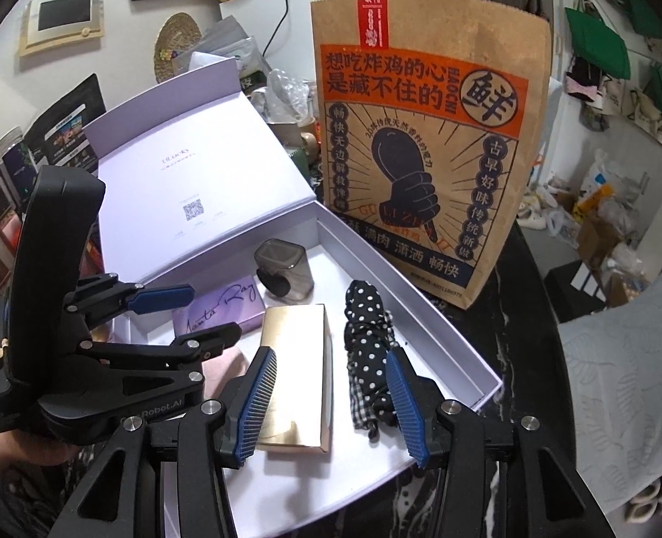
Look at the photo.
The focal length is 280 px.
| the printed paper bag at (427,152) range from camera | 163 mm |
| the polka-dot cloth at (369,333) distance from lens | 170 mm |
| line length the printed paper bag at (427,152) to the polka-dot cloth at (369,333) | 123 mm |
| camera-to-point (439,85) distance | 126 mm |
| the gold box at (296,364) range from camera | 165 mm |
